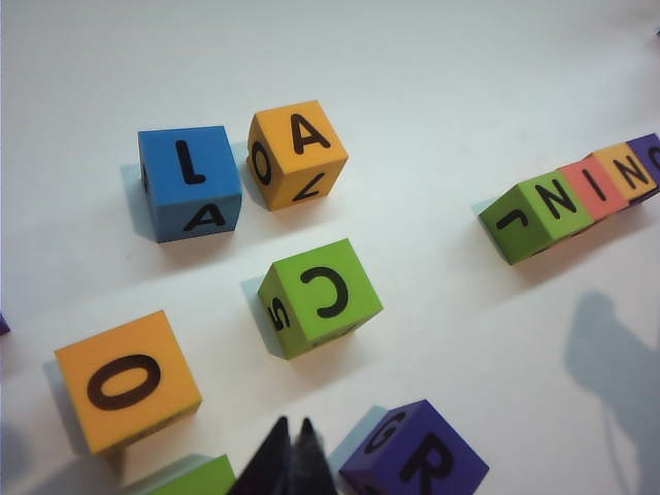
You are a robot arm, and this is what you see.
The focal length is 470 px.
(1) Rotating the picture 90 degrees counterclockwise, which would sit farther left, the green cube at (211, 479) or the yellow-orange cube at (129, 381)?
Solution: The yellow-orange cube
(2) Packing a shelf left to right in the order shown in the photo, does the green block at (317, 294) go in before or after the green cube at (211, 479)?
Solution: After
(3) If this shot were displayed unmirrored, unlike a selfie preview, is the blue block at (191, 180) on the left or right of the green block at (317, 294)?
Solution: Left
